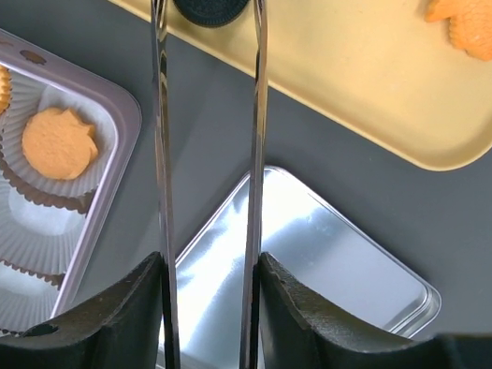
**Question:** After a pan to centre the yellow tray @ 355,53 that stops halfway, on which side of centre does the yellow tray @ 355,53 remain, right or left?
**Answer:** right

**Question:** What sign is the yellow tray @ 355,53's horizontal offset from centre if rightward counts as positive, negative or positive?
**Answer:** positive

